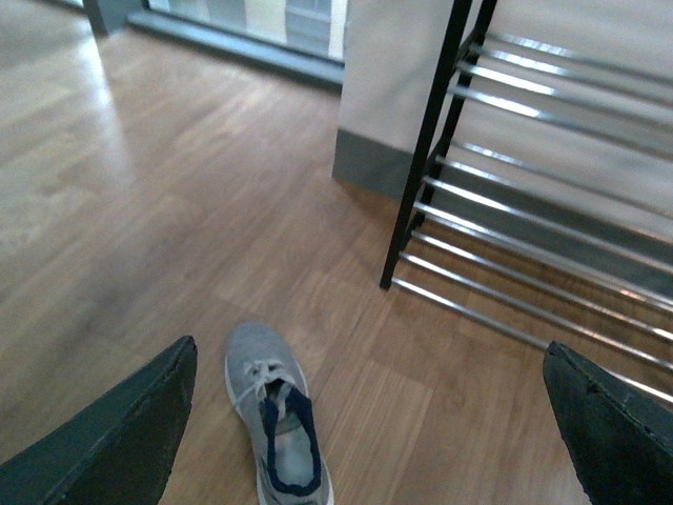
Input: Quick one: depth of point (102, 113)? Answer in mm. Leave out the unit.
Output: 956
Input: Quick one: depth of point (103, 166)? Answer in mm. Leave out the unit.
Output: 832
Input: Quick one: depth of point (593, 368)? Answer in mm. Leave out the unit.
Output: 85
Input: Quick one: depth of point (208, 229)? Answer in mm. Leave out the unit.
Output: 732
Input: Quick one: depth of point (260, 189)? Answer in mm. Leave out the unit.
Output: 803
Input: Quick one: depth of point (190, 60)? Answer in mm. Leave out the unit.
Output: 1127
